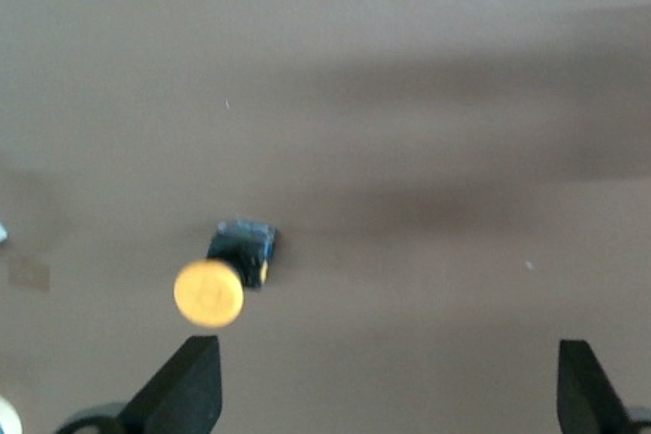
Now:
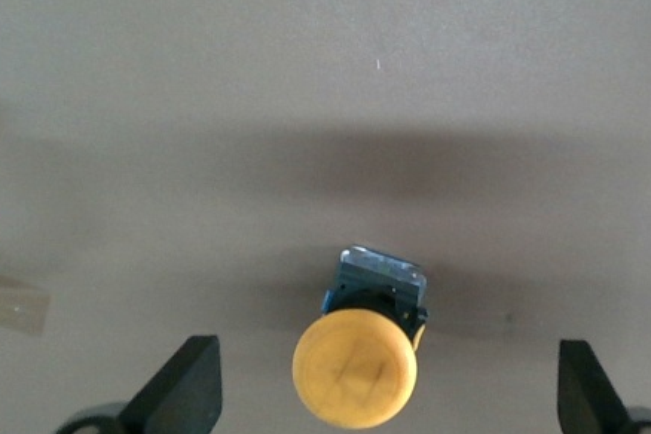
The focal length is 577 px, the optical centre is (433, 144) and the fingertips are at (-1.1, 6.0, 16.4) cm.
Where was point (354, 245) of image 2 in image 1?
[229, 217]
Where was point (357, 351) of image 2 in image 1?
[205, 285]
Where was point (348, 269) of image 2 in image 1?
[218, 236]
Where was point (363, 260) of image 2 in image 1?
[233, 227]
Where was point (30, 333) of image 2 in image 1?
[41, 291]
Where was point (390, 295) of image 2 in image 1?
[238, 252]
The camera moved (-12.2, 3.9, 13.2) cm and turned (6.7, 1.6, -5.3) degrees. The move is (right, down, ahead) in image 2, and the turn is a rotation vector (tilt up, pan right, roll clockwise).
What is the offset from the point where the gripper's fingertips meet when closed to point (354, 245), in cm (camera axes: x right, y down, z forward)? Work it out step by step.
Same point in image 1: (229, 217)
Lens distortion: small
With the camera's turn undone = (229, 217) rotated by (-6.7, -1.6, 5.3) degrees = (197, 267)
Shift in x = 197 - 354 = -157 px
Pixels from centre = 197 - 433 = -236 px
Depth = (focal length * move right - pixels from centre * move ahead) / shift = (577 * (-12.2) - (-236) * 13.2) / (-157) = (-7039.4 - (-3115.2)) / (-157) = -3924.2 / (-157) = 25.0 cm
Right of the camera = (x - centre x) * depth / focal length = (354 - 433) * 25.0 / 577 = -3.4 cm
Down from the camera = (y - centre y) * depth / focal length = (245 - 144) * 25.0 / 577 = 4.4 cm
Offset = (right, down, depth) - fingertips = (-3.4, 4.4, 25.0) - (-1.1, 6.0, 16.4) = (-2.3, -1.6, 8.6) cm
Would the fingertips close on that exact spot? no
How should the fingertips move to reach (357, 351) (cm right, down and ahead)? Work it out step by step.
Same point in image 1: (205, 285)
Lens distortion: small
With the camera's turn undone = (205, 285) rotated by (-6.7, -1.6, 5.3) degrees = (162, 337)
Shift in x = 162 - 357 = -195 px
Pixels from centre = 162 - 433 = -271 px
Depth = (focal length * move right - pixels from centre * move ahead) / shift = (577 * (-12.2) - (-271) * 13.2) / (-195) = (-7039.4 - (-3577.2)) / (-195) = -3462.2 / (-195) = 17.8 cm
Right of the camera = (x - centre x) * depth / focal length = (357 - 433) * 17.8 / 577 = -2.3 cm
Down from the camera = (y - centre y) * depth / focal length = (351 - 144) * 17.8 / 577 = 6.4 cm
Offset = (right, down, depth) - fingertips = (-2.3, 6.4, 17.8) - (-1.1, 6.0, 16.4) = (-1.2, 0.4, 1.4) cm
Would the fingertips close on that exact spot? maybe
